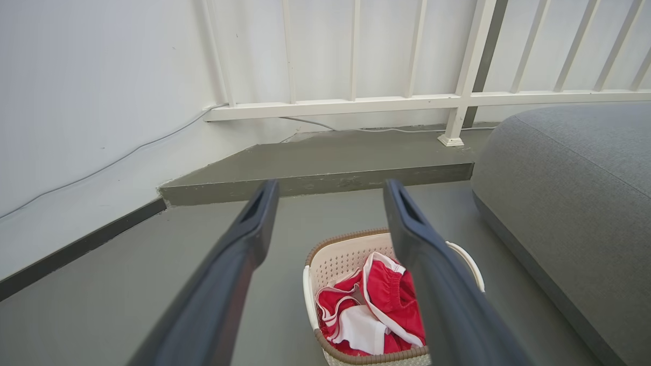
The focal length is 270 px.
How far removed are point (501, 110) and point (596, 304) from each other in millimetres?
980

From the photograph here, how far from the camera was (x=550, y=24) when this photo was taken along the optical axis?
86.7 centimetres

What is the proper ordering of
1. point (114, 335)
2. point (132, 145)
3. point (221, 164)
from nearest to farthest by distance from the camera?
point (114, 335) < point (132, 145) < point (221, 164)

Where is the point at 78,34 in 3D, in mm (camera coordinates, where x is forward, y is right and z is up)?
(510, -522, 315)

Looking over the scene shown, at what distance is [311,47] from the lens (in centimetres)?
96.5

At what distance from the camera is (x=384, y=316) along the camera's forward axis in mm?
476

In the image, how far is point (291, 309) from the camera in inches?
22.23

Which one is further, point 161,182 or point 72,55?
point 161,182

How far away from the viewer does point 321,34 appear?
3.112ft

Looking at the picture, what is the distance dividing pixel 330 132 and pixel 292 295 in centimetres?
71.2

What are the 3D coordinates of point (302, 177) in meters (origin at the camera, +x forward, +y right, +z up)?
(0.837, -0.074, 0.018)

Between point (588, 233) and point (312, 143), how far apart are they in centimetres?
81.6

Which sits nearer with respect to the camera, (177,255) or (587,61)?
(177,255)

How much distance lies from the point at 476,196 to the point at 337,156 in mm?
451

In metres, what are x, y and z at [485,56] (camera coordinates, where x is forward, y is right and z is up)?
(1.027, 0.644, 0.510)

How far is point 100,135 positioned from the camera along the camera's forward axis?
613mm

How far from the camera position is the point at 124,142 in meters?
0.661

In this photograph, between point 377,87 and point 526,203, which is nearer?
point 526,203

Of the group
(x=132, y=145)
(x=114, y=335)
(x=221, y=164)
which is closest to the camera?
(x=114, y=335)

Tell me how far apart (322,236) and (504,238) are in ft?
1.465

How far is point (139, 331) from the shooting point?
1.710 feet

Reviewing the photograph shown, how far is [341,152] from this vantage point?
0.967m

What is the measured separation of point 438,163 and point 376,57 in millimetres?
482
